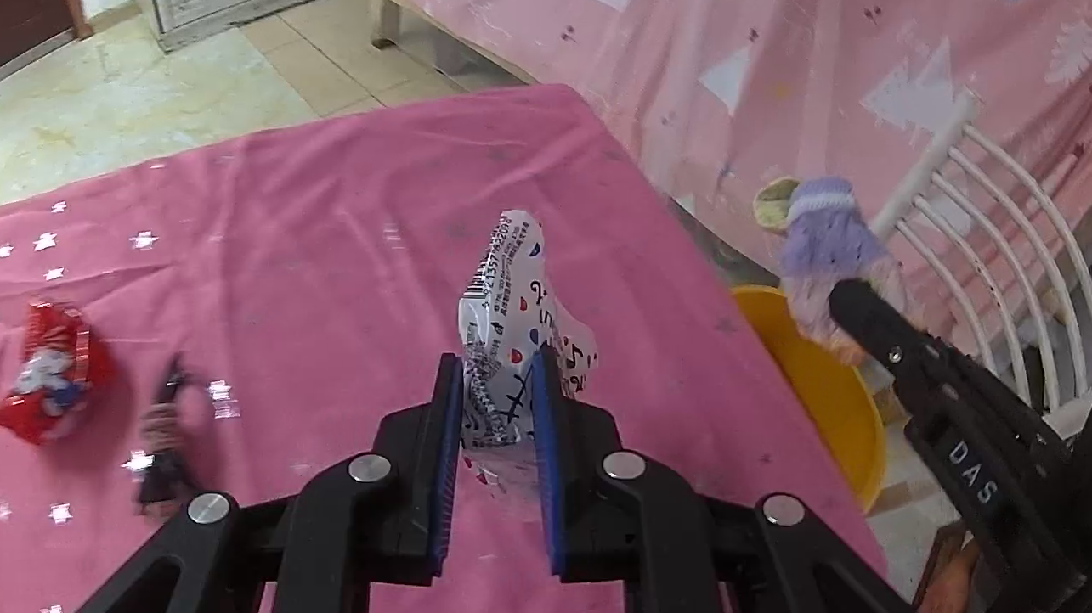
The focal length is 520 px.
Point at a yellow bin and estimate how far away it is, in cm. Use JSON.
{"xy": [829, 390], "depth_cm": 39.6}
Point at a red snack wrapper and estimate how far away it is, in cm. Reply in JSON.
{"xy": [69, 364], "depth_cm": 17.2}
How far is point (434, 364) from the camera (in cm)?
22.6
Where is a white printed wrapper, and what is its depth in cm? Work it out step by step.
Pixel: (508, 306)
Endpoints: (525, 212), (531, 487)
Size in pixels = sqrt((531 - 525)^2 + (487 - 212)^2) = 275 px
Actual size ≈ 7.2 cm
Distance from the camera = focal length * actual size / size in pixels = 520 * 7.2 / 275 = 13.6 cm
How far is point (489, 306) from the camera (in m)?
0.13
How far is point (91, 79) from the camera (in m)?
1.56
